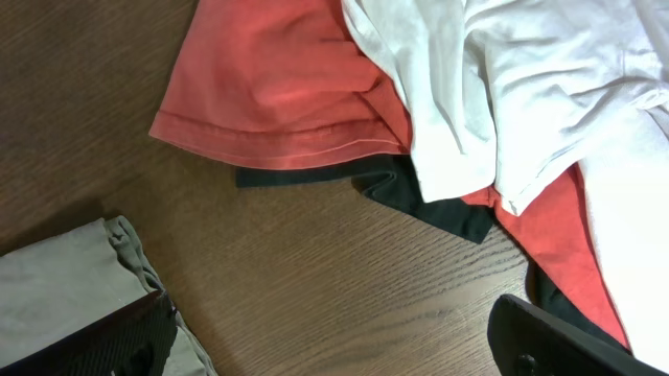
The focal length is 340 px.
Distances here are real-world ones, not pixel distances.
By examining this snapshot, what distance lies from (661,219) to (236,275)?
0.247 m

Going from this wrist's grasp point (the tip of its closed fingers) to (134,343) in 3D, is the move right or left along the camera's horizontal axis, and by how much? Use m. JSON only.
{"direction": "left", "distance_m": 0.044}

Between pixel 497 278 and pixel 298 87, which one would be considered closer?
pixel 298 87

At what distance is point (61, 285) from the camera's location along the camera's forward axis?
0.211 meters

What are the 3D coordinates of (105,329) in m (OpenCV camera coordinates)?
(-0.046, 0.029, 0.068)

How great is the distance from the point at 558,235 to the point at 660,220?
0.175 feet

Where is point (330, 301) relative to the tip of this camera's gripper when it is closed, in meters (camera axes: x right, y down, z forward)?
(0.000, 0.036, 0.116)

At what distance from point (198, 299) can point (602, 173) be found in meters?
0.245

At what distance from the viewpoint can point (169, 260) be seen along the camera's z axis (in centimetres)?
20.9

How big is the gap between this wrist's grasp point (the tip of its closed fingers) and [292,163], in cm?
11.5

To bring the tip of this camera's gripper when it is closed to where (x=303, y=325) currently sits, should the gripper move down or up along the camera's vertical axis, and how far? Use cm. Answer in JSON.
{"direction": "down", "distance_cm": 5.2}

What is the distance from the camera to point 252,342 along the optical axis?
21.2 centimetres

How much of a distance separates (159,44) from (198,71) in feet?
0.103

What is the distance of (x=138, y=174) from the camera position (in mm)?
206

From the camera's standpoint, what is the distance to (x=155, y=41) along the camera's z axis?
202mm

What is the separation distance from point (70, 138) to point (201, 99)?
0.086 meters

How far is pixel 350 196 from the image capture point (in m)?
0.206

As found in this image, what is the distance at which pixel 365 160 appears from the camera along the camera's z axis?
0.191 metres

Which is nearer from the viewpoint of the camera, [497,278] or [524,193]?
[524,193]

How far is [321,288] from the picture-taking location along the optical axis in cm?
21.0

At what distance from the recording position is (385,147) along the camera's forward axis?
189 mm

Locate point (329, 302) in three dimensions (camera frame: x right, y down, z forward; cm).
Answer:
(-0.1, 7.2, 21.0)

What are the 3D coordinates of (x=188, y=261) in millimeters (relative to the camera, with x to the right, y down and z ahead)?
(-88, 46, 209)

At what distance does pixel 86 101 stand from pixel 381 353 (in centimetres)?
23.9
